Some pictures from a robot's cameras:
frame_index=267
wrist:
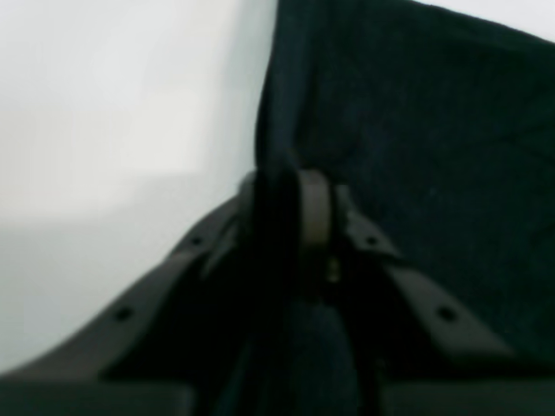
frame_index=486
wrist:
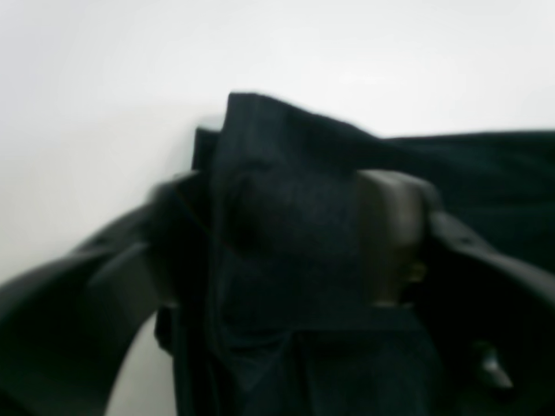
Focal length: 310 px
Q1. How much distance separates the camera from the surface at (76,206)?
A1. 205mm.

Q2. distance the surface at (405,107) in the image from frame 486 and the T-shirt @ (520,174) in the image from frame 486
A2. 72mm.

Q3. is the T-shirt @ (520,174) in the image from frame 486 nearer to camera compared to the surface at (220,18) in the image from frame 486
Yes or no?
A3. Yes.

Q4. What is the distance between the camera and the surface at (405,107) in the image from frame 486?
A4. 189mm.

